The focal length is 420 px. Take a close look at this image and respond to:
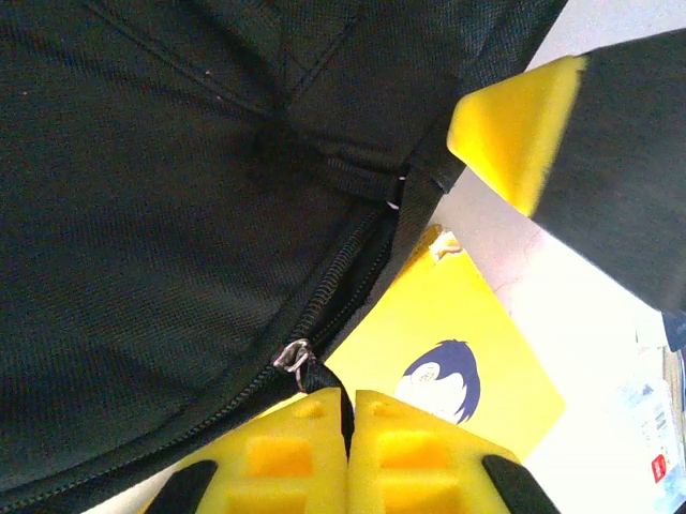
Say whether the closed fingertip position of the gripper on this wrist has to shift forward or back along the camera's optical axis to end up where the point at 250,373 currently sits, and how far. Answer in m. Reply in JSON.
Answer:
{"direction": "forward", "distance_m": 0.055}

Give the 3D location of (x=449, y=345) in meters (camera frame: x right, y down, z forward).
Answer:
(0.051, 0.044, 0.204)

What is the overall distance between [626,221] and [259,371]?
118mm

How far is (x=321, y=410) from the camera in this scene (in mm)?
81

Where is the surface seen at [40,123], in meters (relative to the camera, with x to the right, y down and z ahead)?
(-0.096, -0.041, 0.131)

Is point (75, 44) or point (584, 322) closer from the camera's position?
point (75, 44)

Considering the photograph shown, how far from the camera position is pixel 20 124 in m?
0.129

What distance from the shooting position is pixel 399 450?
72mm

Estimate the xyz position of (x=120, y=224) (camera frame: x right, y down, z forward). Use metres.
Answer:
(-0.076, -0.010, 0.143)

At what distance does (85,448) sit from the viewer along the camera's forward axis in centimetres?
13.5

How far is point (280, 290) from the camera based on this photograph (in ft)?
0.530

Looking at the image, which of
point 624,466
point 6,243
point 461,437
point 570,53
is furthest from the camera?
point 624,466

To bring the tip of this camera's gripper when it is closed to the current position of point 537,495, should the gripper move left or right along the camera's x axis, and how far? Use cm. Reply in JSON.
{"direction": "right", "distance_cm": 2.4}

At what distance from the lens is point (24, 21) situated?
0.126 m

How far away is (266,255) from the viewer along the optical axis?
0.531 feet

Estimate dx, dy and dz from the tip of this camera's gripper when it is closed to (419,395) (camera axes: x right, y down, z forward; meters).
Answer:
(0.035, 0.034, 0.110)

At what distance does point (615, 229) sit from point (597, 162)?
0.57 inches

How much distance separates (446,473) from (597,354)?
0.854ft

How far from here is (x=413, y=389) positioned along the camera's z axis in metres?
0.201

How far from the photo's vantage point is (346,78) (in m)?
0.166

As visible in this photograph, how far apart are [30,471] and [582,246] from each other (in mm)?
169

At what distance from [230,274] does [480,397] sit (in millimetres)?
146

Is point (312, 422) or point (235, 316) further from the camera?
point (235, 316)

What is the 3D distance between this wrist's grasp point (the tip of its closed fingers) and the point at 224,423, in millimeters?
74

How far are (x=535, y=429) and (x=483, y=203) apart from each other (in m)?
0.135

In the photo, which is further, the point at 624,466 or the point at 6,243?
the point at 624,466

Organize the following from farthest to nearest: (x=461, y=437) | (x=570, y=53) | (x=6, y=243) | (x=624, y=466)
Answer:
(x=624, y=466)
(x=570, y=53)
(x=6, y=243)
(x=461, y=437)
